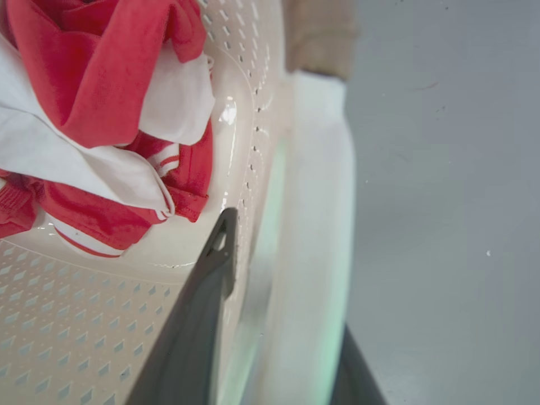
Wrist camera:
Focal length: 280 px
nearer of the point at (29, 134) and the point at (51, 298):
the point at (29, 134)
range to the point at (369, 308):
220mm
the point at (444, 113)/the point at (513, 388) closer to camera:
the point at (444, 113)
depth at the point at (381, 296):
217mm
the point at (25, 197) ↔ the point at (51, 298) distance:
78mm
